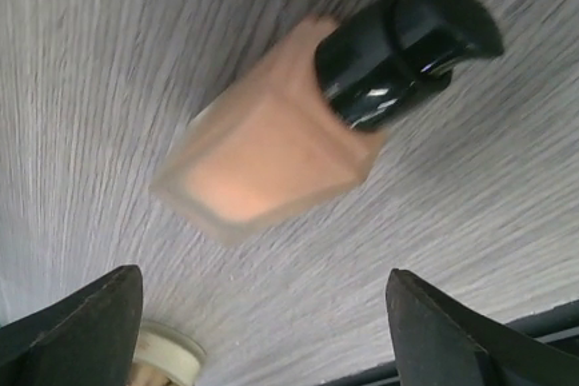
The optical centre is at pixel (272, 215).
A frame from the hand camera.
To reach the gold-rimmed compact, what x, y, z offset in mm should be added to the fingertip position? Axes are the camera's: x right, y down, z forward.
(-68, 86, 183)

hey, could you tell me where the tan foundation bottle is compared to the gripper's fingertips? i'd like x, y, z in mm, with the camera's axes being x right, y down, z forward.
(2, -32, -27)

